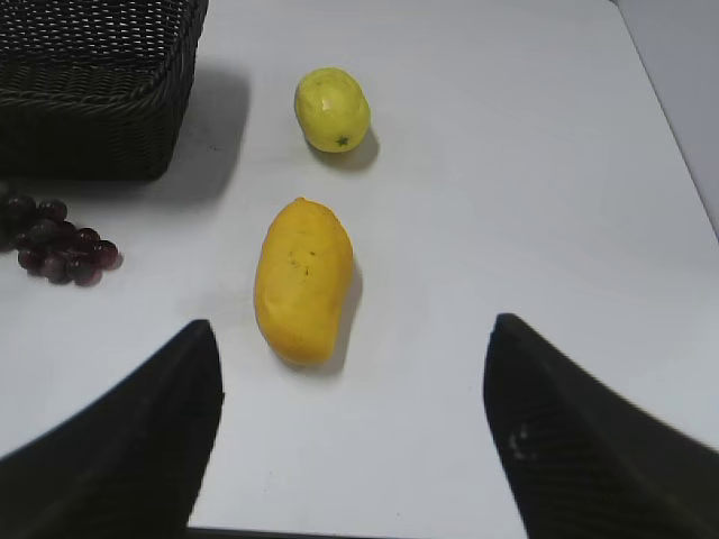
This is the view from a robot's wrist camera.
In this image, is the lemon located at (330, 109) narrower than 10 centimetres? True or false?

True

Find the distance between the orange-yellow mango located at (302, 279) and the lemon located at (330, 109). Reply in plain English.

Straight-line distance, the orange-yellow mango located at (302, 279) to the lemon located at (330, 109): 14.8 centimetres.

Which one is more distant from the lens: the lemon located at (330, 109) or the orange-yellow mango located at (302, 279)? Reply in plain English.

Comparing how far the lemon located at (330, 109) and the orange-yellow mango located at (302, 279) are from the camera, the farther is the lemon.

